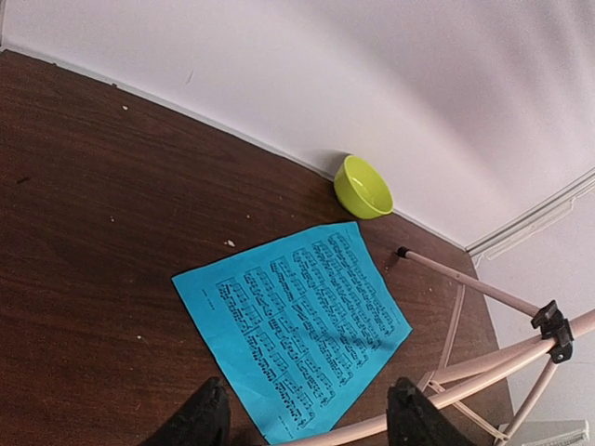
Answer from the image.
Question: Could you tell me how far apart the blue sheet near 293,329 and the spot at pixel 337,133 really are? Use a full sentence.
Answer: The direct distance between the blue sheet near 293,329 and the spot at pixel 337,133 works out to 0.310m.

Question: the depth at the spot at pixel 79,137? Tell me briefly.
Answer: The spot at pixel 79,137 sits 0.260m from the camera.

Question: Can you measure the spot at pixel 480,362 to the spot at pixel 129,232? Use a full sentence.
Answer: The estimated distance from the spot at pixel 129,232 to the spot at pixel 480,362 is 0.384m.

Question: camera distance: the spot at pixel 337,133 less than the spot at pixel 480,362? Answer yes or no.
Answer: no

